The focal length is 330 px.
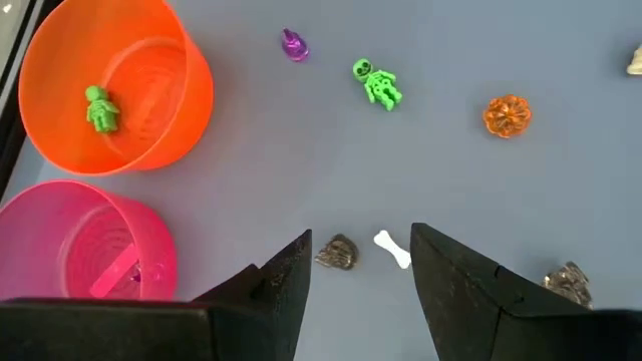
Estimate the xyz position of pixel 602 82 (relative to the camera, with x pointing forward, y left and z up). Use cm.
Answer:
(17.6, -15.2, 5.5)

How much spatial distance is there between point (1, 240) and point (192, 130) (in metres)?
0.137

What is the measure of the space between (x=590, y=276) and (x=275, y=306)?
0.613ft

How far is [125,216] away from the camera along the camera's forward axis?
0.182 meters

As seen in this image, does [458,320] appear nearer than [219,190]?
Yes

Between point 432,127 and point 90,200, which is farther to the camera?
point 90,200

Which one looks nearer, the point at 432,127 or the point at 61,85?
the point at 432,127

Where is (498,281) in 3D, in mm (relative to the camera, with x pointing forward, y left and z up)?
(67, -36, -20)

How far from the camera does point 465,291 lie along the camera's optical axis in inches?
2.78

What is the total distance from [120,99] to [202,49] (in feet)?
0.232

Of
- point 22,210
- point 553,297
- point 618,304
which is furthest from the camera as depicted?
point 22,210

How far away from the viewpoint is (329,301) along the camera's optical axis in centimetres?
19.5

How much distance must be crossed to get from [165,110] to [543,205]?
0.804 feet

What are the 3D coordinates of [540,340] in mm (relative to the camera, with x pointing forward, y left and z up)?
(50, -34, -24)

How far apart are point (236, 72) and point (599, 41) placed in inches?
8.55

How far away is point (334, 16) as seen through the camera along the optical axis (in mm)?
211

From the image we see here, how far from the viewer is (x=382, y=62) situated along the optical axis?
7.95 inches

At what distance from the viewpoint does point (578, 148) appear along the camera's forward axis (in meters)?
0.175

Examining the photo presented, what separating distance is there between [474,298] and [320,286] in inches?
5.47

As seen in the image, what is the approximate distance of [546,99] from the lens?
181mm

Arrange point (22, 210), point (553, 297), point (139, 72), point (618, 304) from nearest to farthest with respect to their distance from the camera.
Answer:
1. point (553, 297)
2. point (618, 304)
3. point (22, 210)
4. point (139, 72)

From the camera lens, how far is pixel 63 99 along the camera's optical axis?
0.219 metres

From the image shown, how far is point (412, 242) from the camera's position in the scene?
0.101 m
